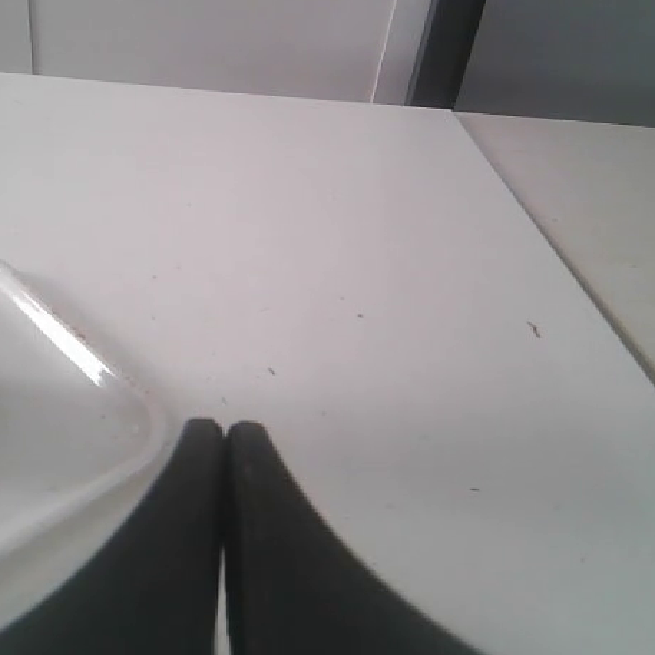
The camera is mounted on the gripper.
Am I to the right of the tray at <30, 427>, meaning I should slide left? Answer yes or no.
yes
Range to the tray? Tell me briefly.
Close to 33.3 centimetres.
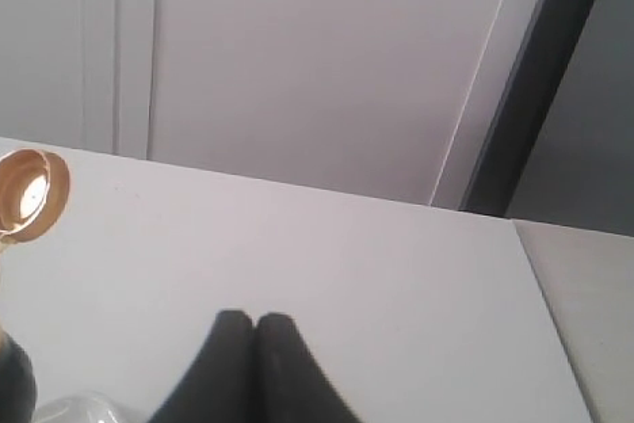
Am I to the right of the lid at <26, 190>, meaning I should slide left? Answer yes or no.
yes
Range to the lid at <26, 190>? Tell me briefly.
Close to 27.9 centimetres.
